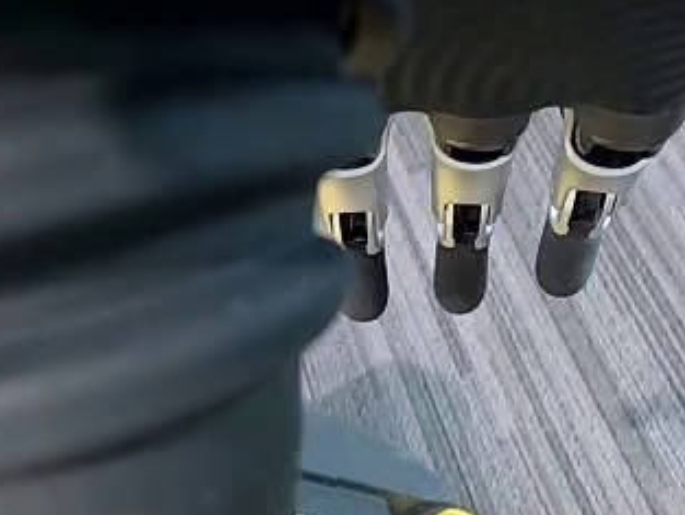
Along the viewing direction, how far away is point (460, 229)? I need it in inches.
About 6.3in
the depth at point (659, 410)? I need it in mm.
About 540mm
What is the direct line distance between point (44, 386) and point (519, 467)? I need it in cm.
About 59.5cm
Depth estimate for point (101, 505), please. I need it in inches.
About 2.1in
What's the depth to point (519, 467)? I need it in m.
About 0.583m
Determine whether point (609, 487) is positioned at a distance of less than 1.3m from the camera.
Yes
